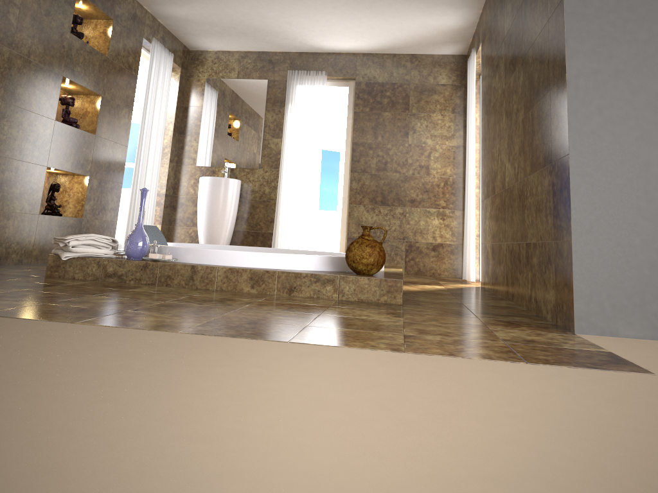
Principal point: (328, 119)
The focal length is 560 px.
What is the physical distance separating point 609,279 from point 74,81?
158 inches

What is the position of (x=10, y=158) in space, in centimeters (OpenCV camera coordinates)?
(-217, 27, 378)

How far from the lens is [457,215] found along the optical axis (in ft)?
19.8

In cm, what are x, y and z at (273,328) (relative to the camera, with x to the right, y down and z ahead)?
(-18, 69, 183)

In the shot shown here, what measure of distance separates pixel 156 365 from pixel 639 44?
225 cm

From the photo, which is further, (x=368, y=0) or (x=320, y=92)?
(x=320, y=92)

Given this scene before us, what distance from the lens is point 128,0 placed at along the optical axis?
531 centimetres

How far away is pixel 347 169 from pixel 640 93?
425 centimetres

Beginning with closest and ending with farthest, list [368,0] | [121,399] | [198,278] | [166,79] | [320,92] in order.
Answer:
[121,399]
[198,278]
[368,0]
[166,79]
[320,92]

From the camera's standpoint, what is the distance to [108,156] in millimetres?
5048

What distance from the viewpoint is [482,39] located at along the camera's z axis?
16.7 feet

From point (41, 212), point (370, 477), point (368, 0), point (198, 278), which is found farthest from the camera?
point (368, 0)

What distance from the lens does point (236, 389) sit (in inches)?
42.6

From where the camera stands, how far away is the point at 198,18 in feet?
19.2

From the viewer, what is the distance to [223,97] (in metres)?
6.66

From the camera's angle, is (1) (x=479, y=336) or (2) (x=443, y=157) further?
(2) (x=443, y=157)

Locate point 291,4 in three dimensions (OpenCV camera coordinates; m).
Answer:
(-0.36, -1.10, 5.35)

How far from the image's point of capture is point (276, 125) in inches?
256

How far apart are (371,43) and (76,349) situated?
5.21m

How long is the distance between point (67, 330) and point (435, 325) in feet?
4.27

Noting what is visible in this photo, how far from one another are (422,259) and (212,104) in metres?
3.02

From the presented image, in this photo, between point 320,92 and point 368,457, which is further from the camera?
point 320,92

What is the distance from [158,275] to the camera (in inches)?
120
